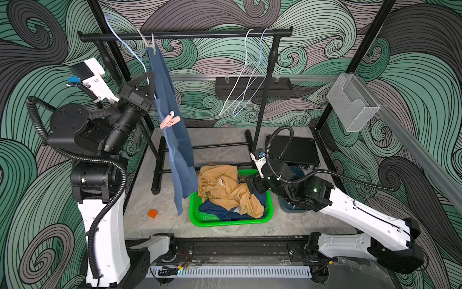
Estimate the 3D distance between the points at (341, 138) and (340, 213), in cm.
76.3
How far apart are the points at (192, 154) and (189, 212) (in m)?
0.287
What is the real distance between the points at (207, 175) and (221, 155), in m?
0.285
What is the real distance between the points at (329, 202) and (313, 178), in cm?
6.4
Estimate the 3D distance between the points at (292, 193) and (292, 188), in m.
0.011
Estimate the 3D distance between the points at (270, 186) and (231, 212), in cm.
35.6
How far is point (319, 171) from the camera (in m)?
0.460
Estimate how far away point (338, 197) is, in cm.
43.2
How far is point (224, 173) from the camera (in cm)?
82.4
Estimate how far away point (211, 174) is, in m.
0.822
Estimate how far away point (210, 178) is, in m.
0.825
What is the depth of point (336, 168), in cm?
108.1
